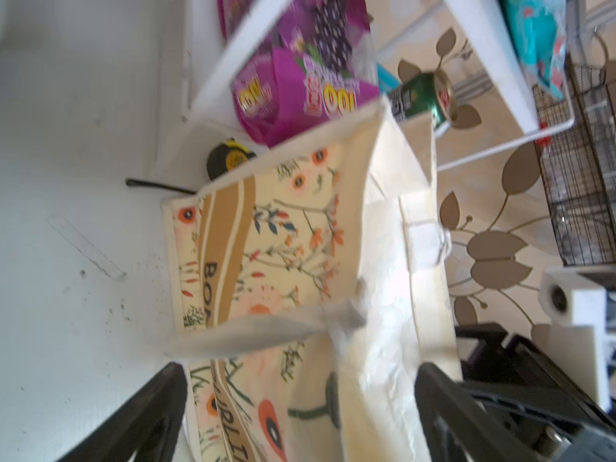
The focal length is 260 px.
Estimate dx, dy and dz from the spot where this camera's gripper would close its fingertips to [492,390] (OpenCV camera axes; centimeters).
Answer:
(13.4, 5.5, 9.2)

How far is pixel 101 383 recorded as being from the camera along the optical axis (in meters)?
0.257

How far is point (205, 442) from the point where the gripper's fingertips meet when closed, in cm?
27.5

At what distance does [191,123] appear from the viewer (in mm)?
205

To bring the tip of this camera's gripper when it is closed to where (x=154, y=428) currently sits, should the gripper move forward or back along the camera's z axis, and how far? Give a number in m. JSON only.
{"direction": "back", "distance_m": 0.019}

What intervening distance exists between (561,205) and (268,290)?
2.149 ft

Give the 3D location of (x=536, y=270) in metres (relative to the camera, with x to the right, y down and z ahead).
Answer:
(0.570, 0.093, 0.657)

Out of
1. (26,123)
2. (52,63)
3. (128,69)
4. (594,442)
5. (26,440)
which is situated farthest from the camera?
(128,69)

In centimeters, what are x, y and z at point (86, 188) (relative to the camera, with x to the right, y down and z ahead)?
(-24.1, -4.4, 27.3)

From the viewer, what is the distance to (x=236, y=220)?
21.1 cm

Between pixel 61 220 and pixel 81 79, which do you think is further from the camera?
pixel 81 79

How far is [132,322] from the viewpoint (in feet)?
0.927

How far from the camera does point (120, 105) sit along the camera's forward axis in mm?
308

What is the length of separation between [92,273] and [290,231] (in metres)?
0.240

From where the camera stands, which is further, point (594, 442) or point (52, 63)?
point (52, 63)

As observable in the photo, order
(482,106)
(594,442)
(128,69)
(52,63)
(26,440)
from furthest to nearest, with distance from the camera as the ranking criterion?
(482,106)
(128,69)
(52,63)
(26,440)
(594,442)

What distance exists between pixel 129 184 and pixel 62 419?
0.227 m

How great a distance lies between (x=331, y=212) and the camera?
150 millimetres

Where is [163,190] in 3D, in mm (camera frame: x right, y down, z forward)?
(-186, -48, 327)

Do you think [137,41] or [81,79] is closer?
[81,79]

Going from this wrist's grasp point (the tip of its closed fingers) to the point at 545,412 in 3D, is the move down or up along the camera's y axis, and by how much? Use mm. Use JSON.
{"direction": "down", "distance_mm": 58}

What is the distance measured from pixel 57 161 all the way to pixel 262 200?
0.792ft

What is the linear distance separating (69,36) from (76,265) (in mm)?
243

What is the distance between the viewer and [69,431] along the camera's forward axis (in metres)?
0.237

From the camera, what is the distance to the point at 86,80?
0.949 ft

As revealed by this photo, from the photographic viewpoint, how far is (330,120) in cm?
21.6

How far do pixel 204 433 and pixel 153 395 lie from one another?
0.891 feet
